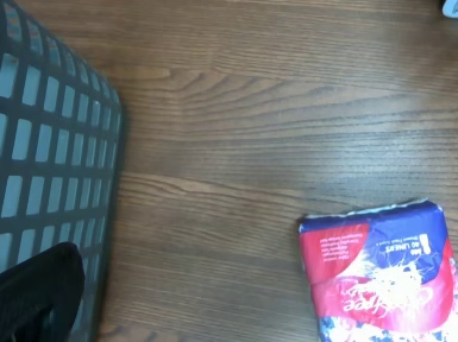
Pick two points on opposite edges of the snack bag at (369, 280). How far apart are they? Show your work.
Actual size ≈ 12.9 cm
Edges: (312, 289), (455, 269)
Size in the image = √((455 - 312)² + (289 - 269)²) = 144 px
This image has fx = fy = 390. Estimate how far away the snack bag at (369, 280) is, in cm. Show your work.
Depth = focal length × actual size / size in the image = 390 × 12.9 / 144 = 34.9 cm
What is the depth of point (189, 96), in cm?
44.4
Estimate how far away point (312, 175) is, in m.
0.417
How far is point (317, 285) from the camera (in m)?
0.347
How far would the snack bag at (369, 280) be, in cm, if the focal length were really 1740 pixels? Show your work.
Depth = focal length × actual size / size in the image = 1740 × 12.9 / 144 = 155.9 cm
